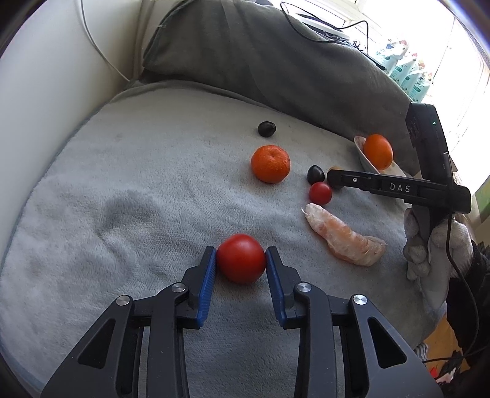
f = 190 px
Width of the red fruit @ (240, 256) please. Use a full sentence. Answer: The red fruit @ (240, 256) measures 31 millimeters across.
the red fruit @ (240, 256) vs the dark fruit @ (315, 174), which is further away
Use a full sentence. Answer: In this photo, of the red fruit @ (240, 256) and the dark fruit @ (315, 174), the more distant one is the dark fruit.
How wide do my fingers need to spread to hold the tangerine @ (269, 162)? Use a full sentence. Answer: Edge to edge, the tangerine @ (269, 162) spans 40 millimeters.
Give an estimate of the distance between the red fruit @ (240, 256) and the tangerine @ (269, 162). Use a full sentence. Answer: The red fruit @ (240, 256) and the tangerine @ (269, 162) are 104 millimeters apart.
